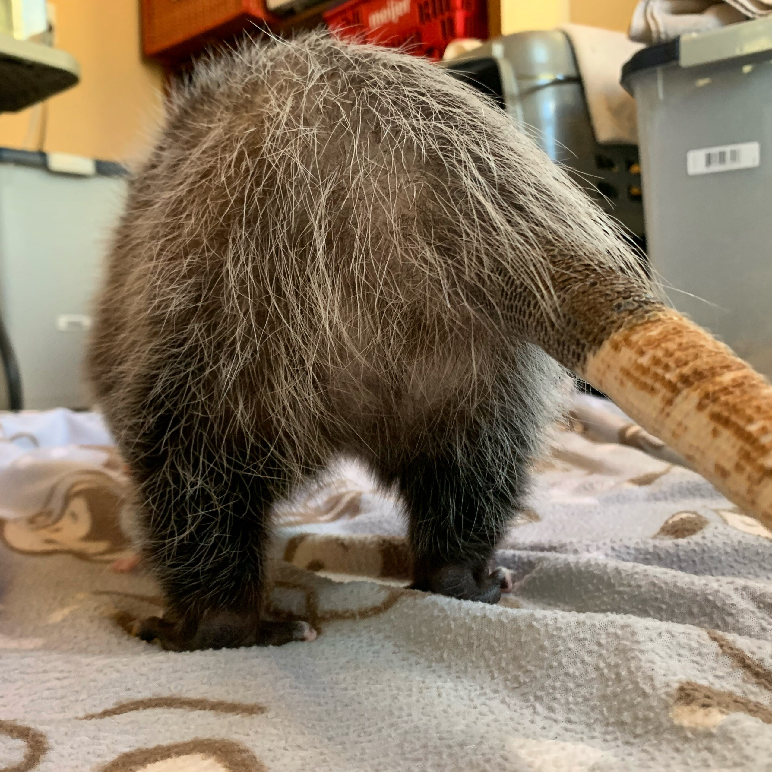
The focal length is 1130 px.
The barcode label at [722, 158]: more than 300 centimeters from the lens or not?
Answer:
no
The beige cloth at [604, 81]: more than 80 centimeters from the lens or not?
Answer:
yes
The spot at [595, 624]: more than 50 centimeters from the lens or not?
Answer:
yes
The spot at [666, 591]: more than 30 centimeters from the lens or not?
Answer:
yes
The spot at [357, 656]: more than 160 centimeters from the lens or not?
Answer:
no
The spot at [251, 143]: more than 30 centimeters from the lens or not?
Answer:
yes
